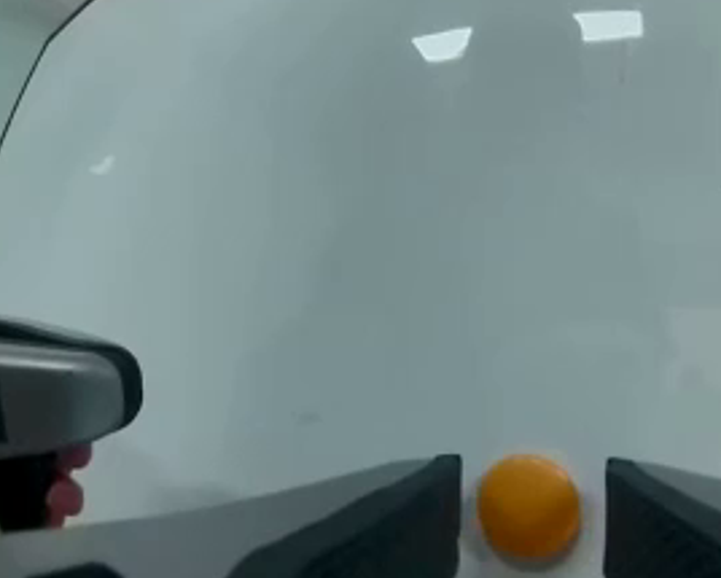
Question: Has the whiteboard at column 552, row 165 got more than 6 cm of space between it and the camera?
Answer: Yes.

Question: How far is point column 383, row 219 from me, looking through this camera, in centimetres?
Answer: 15.9 cm.

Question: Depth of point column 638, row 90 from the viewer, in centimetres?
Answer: 11.1 cm.

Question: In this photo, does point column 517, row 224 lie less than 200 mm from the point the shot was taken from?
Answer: Yes.

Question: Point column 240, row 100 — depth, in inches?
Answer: 9.2 in.

